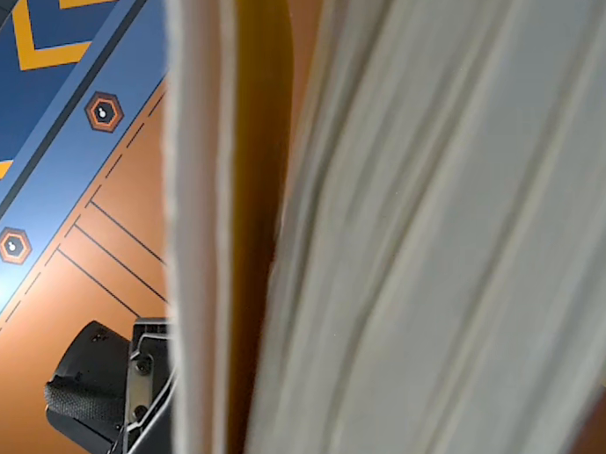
what depth is point <227, 112> at
Report lengths in mm.

From the viewpoint of this photo, point <227, 112> is 63 mm away.

Find the depth of point <135, 293>. Report lengths in mm.

By my estimate, point <135, 293> is 739 mm from the camera.

How much larger is the depth of point <113, 162> than that of point <188, 321>? Report lengths in mm.

Along the optical axis, point <113, 162> is offset behind point <188, 321> by 662 mm.

Determine the distance from point <136, 237> to point <135, 293>. Report lengths in mm.

The distance from point <136, 237> to point <135, 293> is 67 mm.

Depth check: which is nearer the camera, point <205, 355> or point <40, 281>?

Of the two, point <205, 355> and point <40, 281>, the one nearest the camera is point <205, 355>.

What's the depth of point <136, 237> in this frame? Report lengths in mm.

Point <136, 237> is at a depth of 732 mm.

